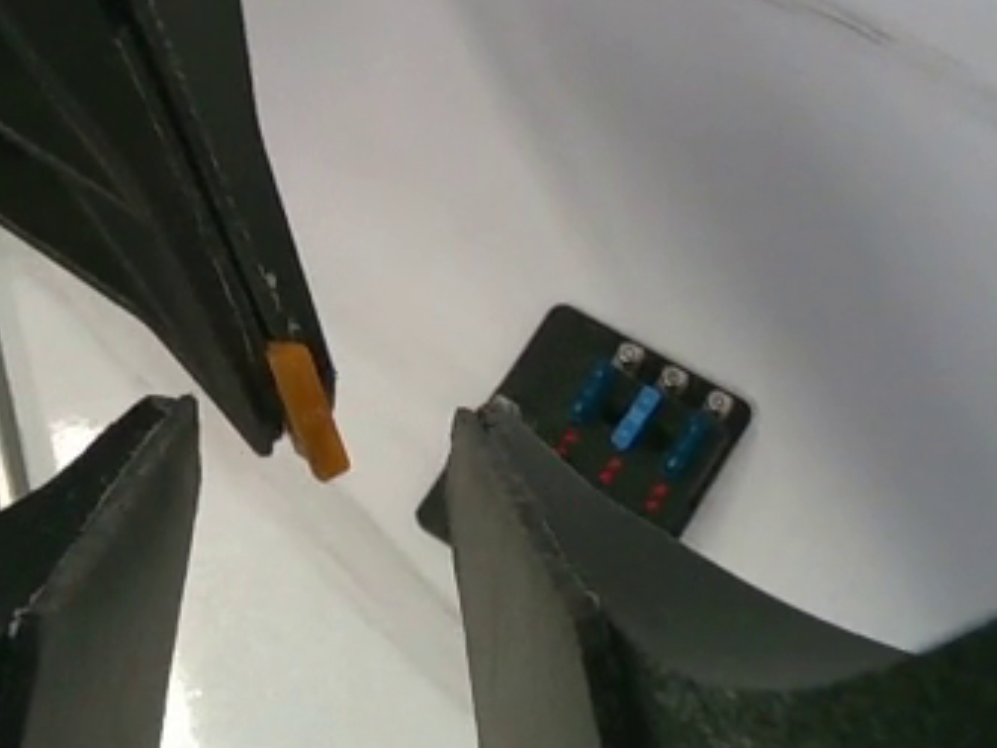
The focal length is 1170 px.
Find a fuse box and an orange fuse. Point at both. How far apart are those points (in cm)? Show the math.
Fuse box: pixel (633, 425), depth ≈ 33.1 cm
Orange fuse: pixel (310, 408), depth ≈ 16.0 cm
Offset across the image ≈ 9.0 cm
Depth offset = 33.1 - 16.0 = 17.1 cm
Total distance = √(offset across the image² + depth offset²) = √(9.0² + 17.1²) = 19.3 cm
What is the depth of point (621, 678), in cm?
6.6
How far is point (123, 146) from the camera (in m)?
0.15
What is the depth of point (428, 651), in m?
0.35
